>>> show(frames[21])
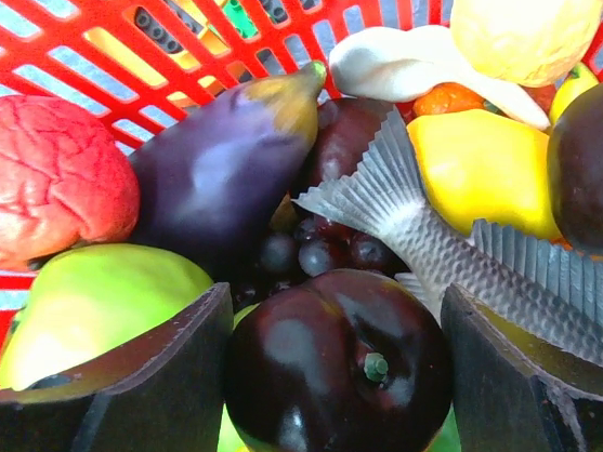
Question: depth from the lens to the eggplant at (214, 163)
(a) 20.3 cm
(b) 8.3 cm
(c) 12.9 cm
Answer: a

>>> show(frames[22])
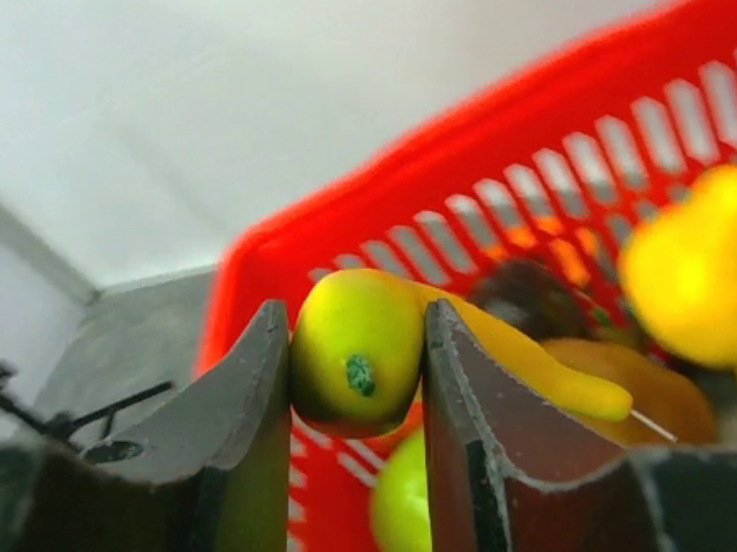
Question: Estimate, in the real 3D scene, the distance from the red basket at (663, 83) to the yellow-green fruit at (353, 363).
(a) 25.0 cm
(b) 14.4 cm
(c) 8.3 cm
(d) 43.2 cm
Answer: a

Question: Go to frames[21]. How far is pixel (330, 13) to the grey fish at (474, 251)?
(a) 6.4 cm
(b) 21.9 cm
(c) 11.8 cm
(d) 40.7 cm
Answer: c

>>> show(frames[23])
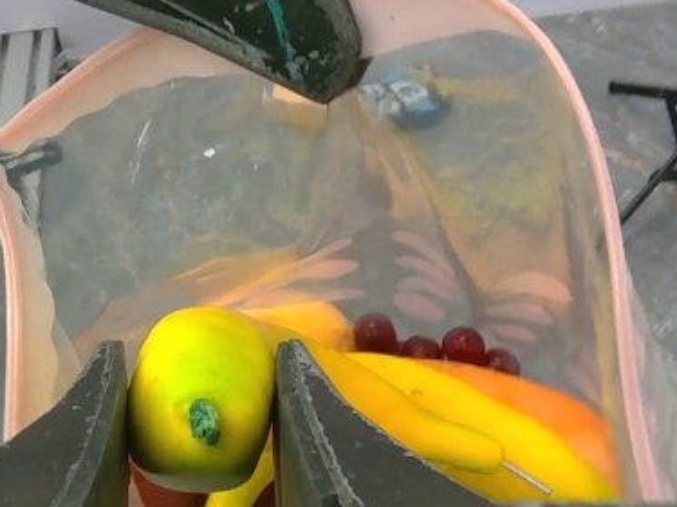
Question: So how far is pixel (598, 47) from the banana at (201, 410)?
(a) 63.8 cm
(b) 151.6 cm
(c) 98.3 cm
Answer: a

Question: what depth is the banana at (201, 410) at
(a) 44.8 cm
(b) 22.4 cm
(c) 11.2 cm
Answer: c

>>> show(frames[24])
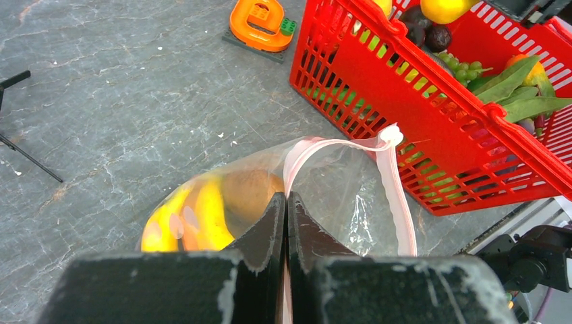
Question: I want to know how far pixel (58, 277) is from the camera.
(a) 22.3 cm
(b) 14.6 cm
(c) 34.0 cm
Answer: c

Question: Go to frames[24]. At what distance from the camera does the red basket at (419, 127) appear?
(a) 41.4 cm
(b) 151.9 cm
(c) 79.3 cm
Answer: a

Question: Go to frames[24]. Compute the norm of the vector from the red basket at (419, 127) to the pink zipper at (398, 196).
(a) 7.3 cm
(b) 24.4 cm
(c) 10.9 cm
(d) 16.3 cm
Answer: b

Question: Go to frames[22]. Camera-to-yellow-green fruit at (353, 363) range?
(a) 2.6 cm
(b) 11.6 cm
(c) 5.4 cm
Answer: b

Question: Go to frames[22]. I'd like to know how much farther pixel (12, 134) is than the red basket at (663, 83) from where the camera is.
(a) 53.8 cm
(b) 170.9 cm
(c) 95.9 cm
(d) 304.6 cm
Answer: a

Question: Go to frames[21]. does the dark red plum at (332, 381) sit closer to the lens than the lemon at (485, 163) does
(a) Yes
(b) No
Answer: a

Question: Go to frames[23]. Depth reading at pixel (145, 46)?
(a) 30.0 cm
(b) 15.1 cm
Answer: b

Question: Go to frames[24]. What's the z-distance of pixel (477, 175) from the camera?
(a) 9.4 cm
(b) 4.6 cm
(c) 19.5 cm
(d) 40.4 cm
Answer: d

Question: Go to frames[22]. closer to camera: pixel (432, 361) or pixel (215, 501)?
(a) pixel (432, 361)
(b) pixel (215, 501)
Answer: b

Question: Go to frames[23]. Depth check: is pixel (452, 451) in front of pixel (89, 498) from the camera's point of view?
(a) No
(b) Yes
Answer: a

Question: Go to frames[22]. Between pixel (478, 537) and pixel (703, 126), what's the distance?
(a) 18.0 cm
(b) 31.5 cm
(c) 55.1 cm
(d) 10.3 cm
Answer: b

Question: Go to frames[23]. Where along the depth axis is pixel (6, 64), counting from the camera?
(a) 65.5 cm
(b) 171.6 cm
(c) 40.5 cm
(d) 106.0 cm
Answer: a

